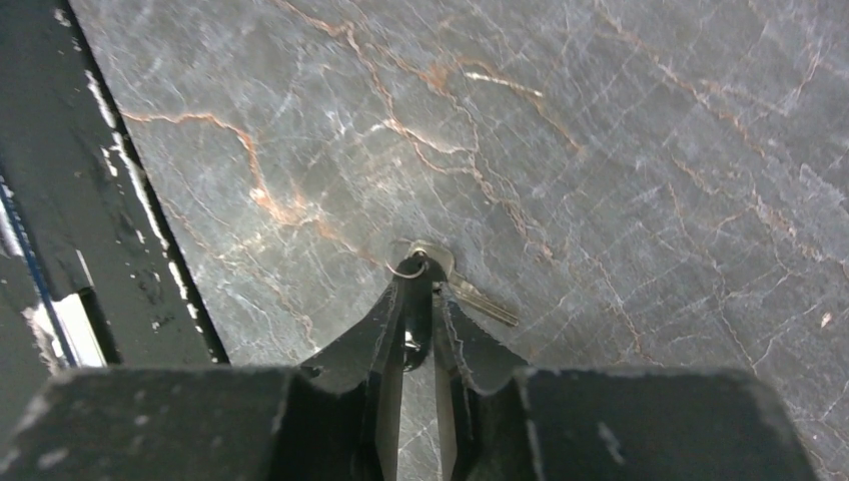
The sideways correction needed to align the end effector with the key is 0.012 m to the right.
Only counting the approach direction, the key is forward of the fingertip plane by 0.026 m.
